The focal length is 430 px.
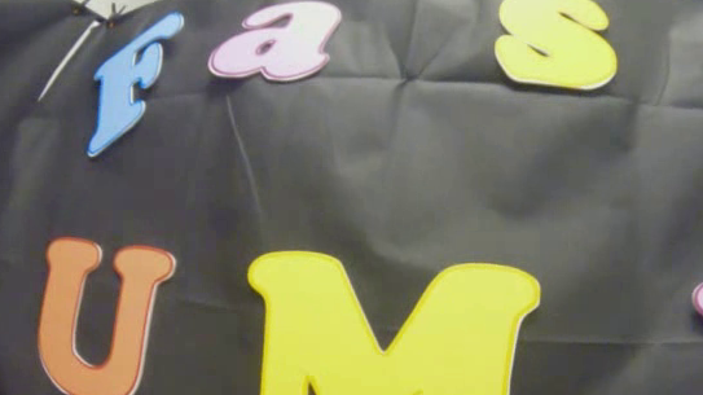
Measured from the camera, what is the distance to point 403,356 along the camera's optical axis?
17.00 inches

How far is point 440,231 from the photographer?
1.589 feet

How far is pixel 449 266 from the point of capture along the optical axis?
0.46 meters

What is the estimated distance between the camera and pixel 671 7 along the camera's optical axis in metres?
0.52

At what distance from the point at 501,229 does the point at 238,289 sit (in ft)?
1.12

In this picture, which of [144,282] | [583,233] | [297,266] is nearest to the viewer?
[583,233]

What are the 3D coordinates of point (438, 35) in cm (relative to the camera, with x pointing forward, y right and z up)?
(61.6, 12.4, 30.1)

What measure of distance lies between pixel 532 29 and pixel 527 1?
0.08 m

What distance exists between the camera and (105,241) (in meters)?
0.61

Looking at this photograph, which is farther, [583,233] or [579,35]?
[579,35]

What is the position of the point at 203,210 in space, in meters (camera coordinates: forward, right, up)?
(0.580, -0.215, -0.013)

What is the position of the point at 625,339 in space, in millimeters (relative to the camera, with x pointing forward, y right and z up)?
(369, 309, -173)

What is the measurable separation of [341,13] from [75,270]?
2.218 ft

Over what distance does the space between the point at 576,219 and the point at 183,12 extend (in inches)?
36.42

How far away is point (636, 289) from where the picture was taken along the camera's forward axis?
1.284 ft

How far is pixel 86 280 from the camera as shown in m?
0.59

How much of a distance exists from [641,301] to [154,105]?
0.84 meters

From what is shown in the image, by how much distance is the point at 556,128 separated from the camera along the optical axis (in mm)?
507

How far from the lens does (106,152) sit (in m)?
0.69

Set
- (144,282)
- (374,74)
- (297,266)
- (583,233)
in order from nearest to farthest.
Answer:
(583,233), (297,266), (144,282), (374,74)

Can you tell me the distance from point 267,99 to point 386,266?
14.02 inches

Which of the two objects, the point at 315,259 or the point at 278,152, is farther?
the point at 278,152

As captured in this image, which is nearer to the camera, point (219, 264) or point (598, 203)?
point (598, 203)
